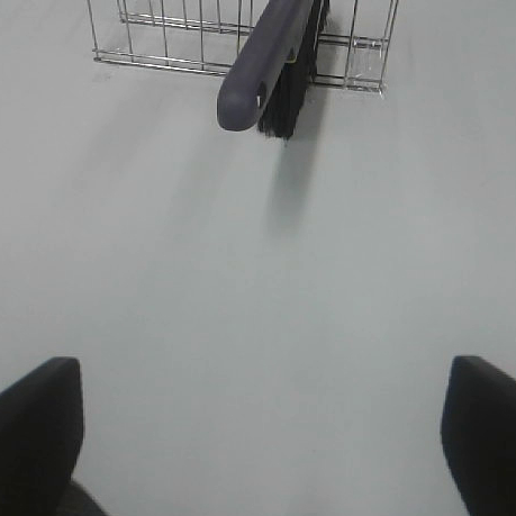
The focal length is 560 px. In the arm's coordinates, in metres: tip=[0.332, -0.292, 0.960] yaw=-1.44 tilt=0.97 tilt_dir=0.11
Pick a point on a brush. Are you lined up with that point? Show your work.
Brush: at (265, 59)
Going straight down, the gripper lands: below the image
Offset right in the image ≈ 0.009 m
Offset up in the image ≈ 0.268 m
Image right, in the arm's axes = (cos(yaw), sin(yaw)) = (cos(-1.44), sin(-1.44)) = (0.130, -0.991)
Image up, in the arm's axes = (-sin(yaw), cos(yaw)) = (0.991, 0.130)
Move = offset right × image right + offset up × image up = 0.009 × (0.130, -0.991) + 0.268 × (0.991, 0.130) = (0.267, 0.026) m
Goal = tip + move = (0.332, -0.292) + (0.267, 0.026) = (0.599, -0.266) m
Length of the move = √(0.267² + 0.026²) = 0.268 m
Lined up (within 0.02 m)? 0.268 ≥ 0.02, so no
